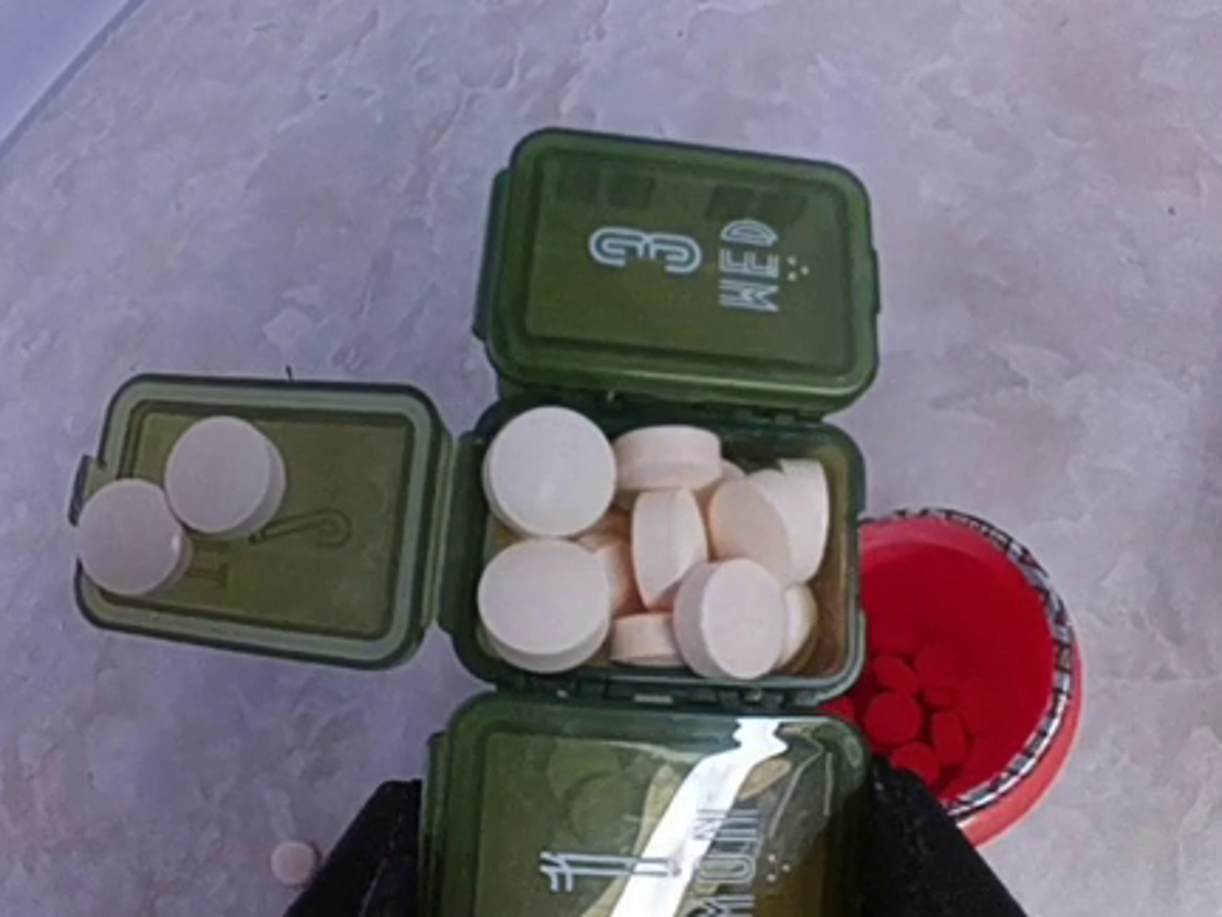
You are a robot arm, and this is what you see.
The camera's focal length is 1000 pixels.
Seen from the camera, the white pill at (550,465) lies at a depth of 9.2 centimetres.
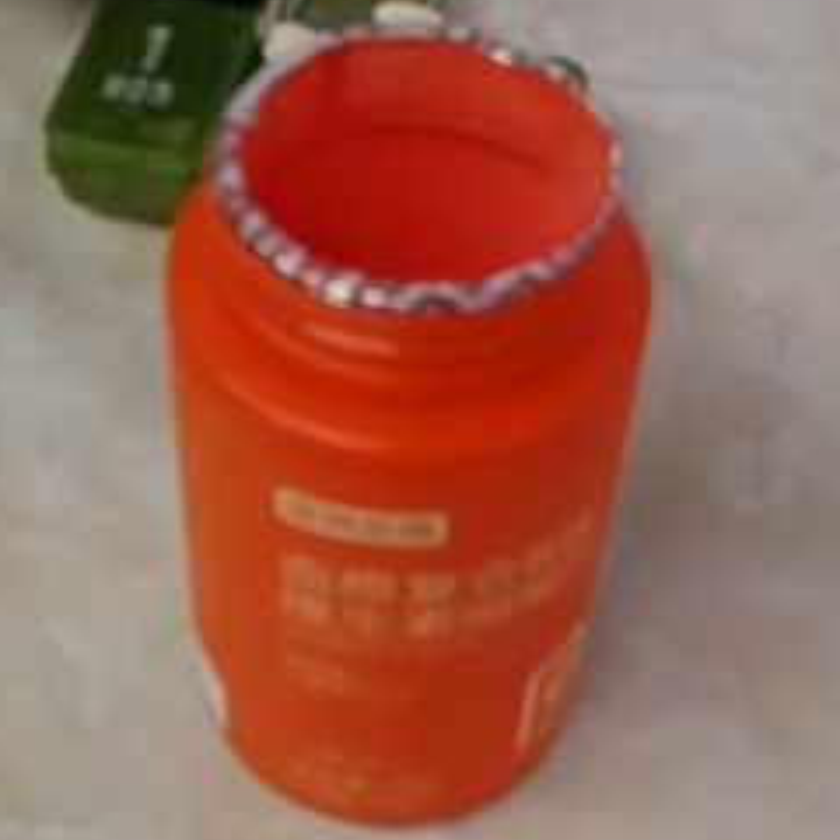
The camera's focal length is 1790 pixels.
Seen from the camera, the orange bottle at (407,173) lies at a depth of 19.5 centimetres.
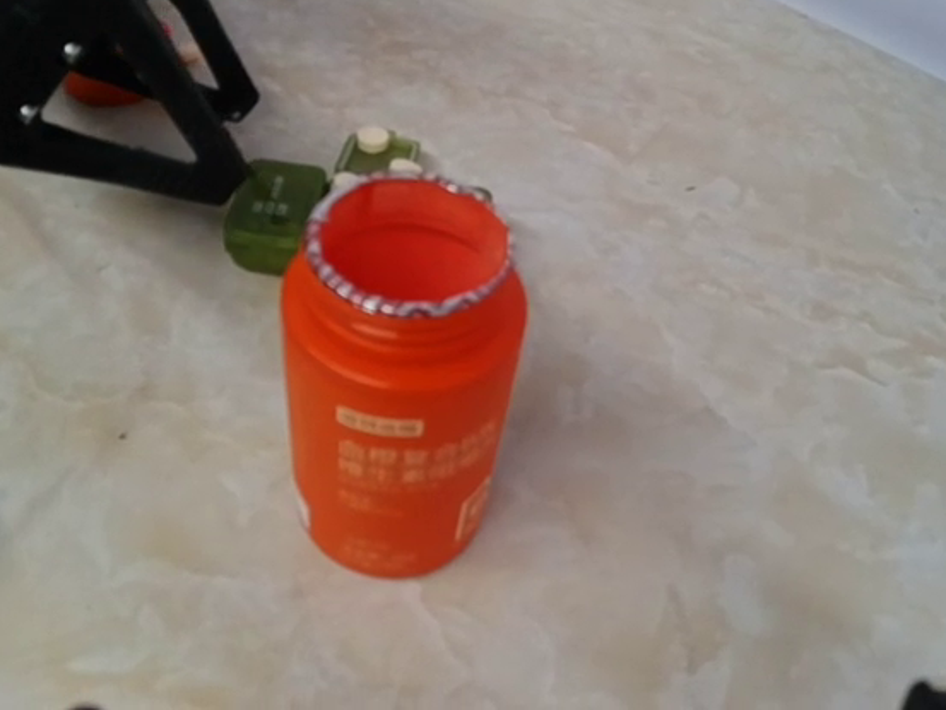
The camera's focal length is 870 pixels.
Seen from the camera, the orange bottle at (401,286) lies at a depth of 19.1 centimetres.
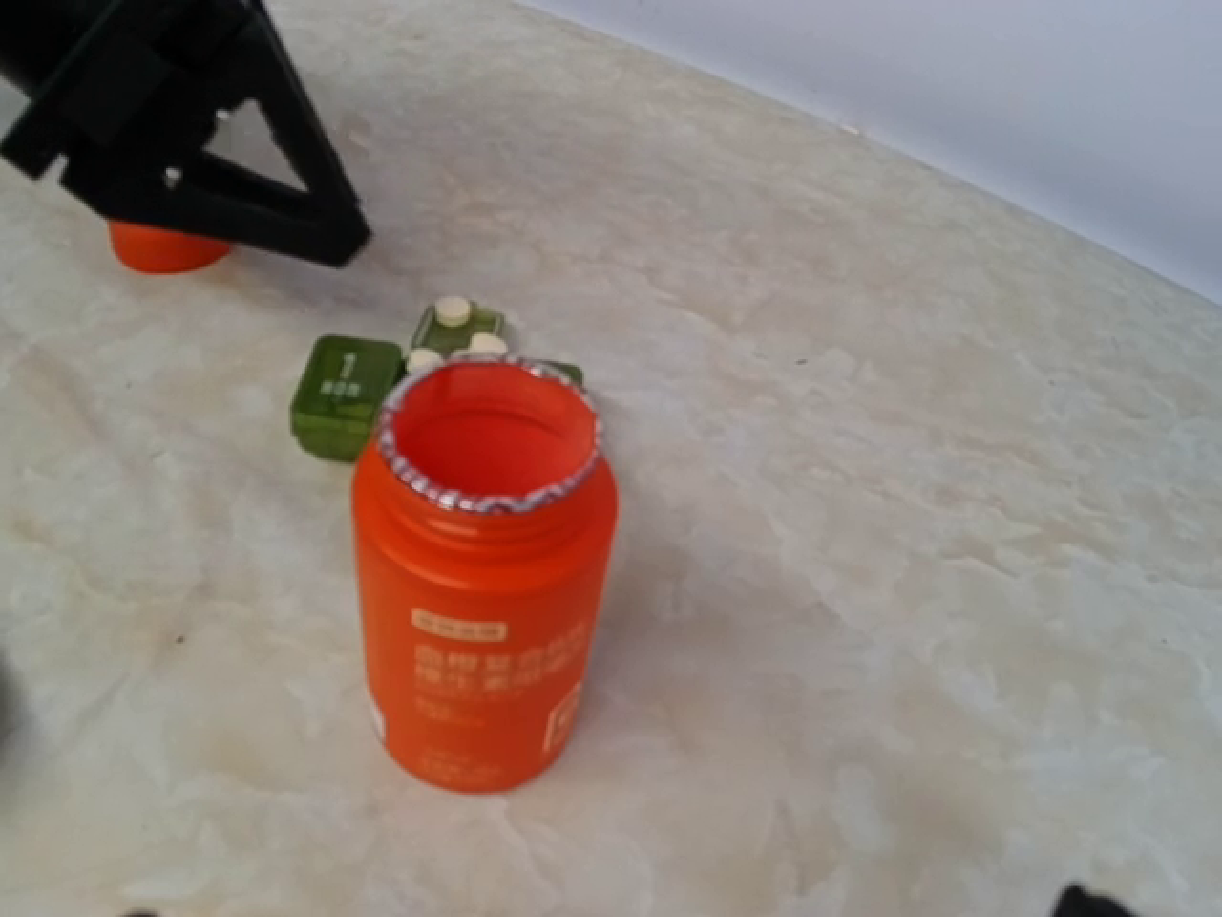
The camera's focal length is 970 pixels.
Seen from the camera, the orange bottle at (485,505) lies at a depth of 16.5 centimetres.
